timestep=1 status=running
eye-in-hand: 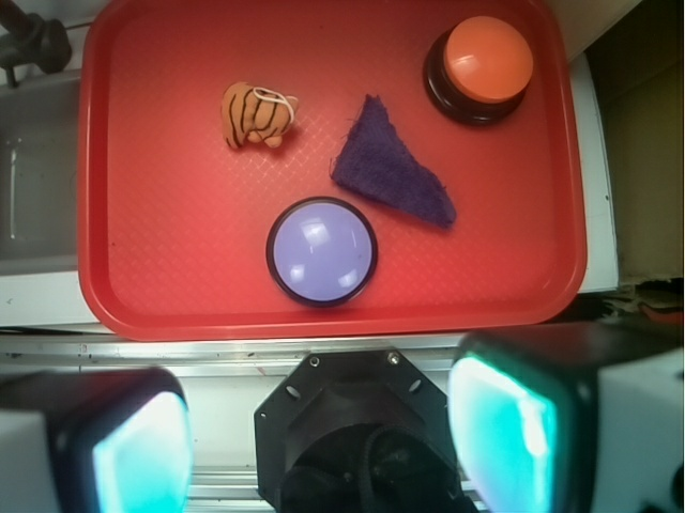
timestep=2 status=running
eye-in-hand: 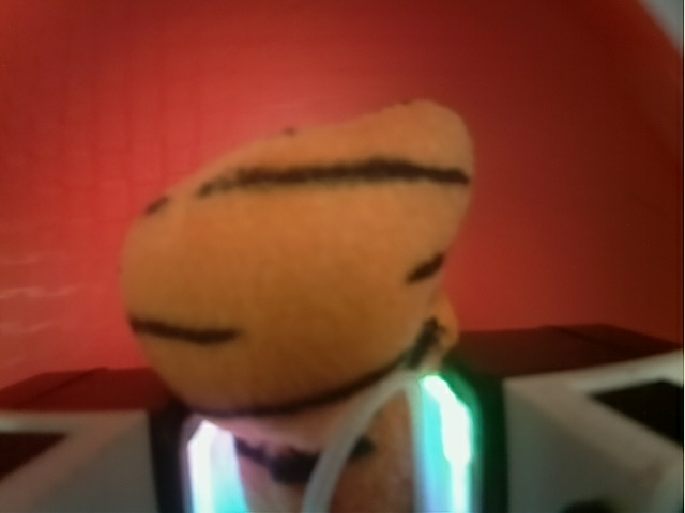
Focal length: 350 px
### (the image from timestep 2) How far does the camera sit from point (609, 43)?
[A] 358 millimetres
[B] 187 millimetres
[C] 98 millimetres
C

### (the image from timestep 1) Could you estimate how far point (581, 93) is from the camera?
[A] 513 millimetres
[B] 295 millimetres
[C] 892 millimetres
B

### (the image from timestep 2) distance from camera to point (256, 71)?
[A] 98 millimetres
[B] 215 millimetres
A

